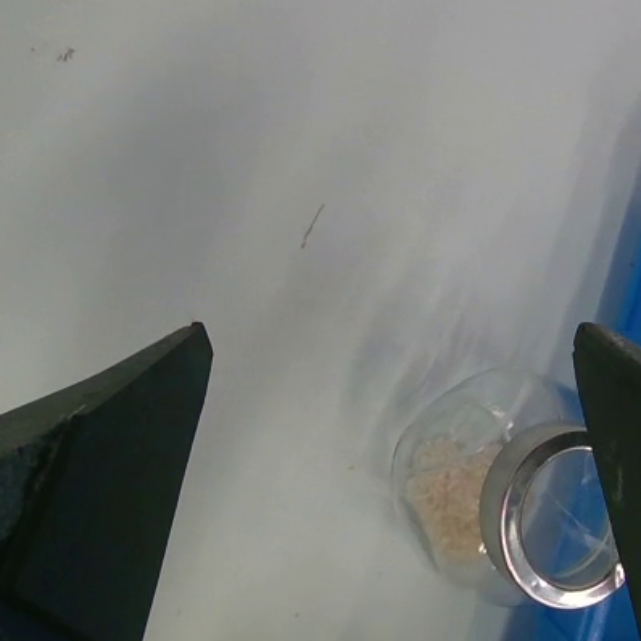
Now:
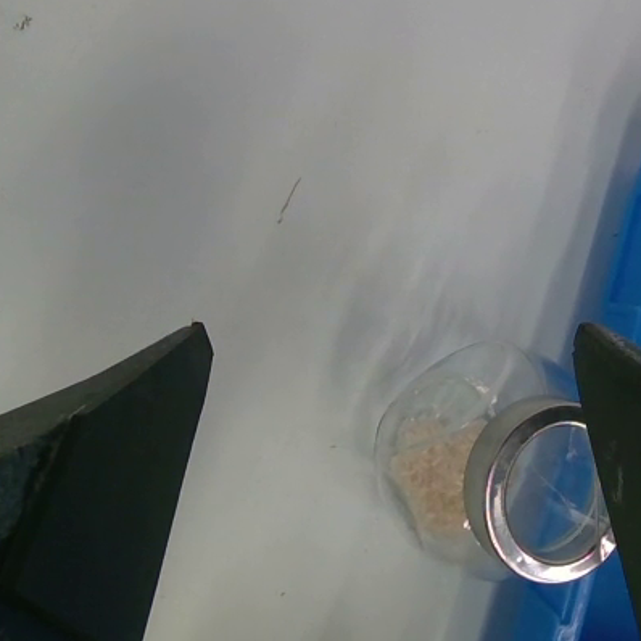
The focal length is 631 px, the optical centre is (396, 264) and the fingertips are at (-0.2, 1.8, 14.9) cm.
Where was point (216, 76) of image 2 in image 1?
[240, 105]
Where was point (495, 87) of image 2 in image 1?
[512, 119]
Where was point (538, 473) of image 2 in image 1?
[553, 498]
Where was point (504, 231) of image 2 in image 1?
[522, 258]
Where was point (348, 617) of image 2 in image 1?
[361, 639]
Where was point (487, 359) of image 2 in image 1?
[503, 385]
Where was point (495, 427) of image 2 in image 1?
[510, 451]
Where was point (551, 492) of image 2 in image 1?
[566, 516]
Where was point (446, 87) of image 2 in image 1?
[465, 118]
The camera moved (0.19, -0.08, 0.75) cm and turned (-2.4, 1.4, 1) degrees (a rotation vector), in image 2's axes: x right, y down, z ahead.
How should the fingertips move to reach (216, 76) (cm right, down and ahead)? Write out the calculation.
Match in image 1: (240, 105)
Lens distortion: small
Corrected for the turn = (240, 105) rotated by (2.4, -1.4, -1) degrees = (219, 78)
Shift in x = 219 - 216 = 3 px, too small to triangulate
Estimated depth ≈ 30.0 cm
Right of the camera = (x - centre x) × depth / focal length = (216 - 396) × 30.0 / 631 = -8.6 cm
Down from the camera = (y - centre y) × depth / focal length = (76 - 264) × 30.0 / 631 = -8.9 cm
Offset = (right, down, depth) - fingertips = (-8.6, -8.9, 30.0) - (-0.2, 1.8, 14.9) = (-8.4, -10.7, 15.1) cm
Would the fingertips close on that exact spot? no
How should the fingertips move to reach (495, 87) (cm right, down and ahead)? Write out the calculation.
Match in image 1: (512, 119)
Lens distortion: small
Corrected for the turn = (512, 119) rotated by (2.4, -1.4, -1) degrees = (494, 90)
Shift in y = 90 - 87 = 3 px, too small to triangulate
Estimated depth ≈ 35.3 cm
Right of the camera = (x - centre x) × depth / focal length = (495 - 396) × 35.3 / 631 = 5.5 cm
Down from the camera = (y - centre y) × depth / focal length = (87 - 264) × 35.3 / 631 = -9.9 cm
Offset = (right, down, depth) - fingertips = (5.5, -9.9, 35.3) - (-0.2, 1.8, 14.9) = (5.7, -11.7, 20.4) cm
Would the fingertips close on that exact spot? no
